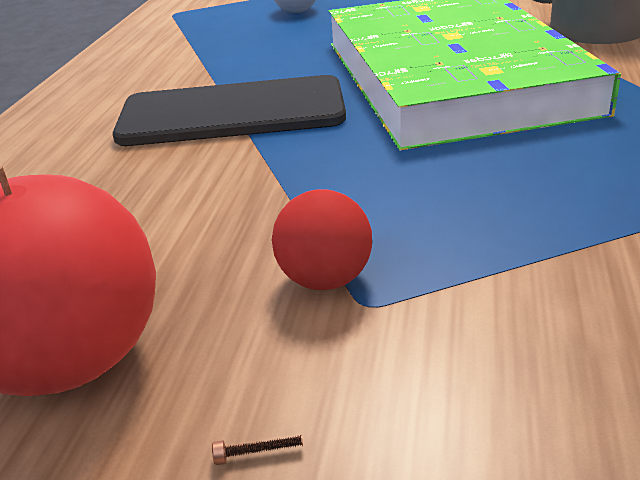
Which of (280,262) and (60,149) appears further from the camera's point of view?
(60,149)

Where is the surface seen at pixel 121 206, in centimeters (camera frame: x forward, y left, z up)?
(26.8, 7.4, 1.2)

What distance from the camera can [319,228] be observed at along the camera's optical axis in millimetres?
286

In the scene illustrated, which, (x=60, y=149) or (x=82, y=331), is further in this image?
(x=60, y=149)

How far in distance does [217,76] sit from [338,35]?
0.317 ft

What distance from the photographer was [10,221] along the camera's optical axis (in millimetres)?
235

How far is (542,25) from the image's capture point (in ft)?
1.620

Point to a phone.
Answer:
[230, 110]

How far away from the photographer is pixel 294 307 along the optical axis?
0.306 meters

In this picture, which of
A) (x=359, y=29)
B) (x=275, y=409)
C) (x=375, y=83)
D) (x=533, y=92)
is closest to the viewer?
(x=275, y=409)

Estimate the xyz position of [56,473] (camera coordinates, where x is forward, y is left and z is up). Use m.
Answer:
(0.242, 0.089, -0.078)

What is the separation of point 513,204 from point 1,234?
0.776 ft

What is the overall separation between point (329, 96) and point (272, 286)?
0.190 m

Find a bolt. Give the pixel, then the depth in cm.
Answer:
(241, 449), 23.9 cm

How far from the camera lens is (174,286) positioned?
1.065 ft

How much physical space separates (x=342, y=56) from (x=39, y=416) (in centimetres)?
36.6

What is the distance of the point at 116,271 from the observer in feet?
0.806

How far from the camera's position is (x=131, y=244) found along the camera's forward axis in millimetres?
256

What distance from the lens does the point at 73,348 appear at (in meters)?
0.240
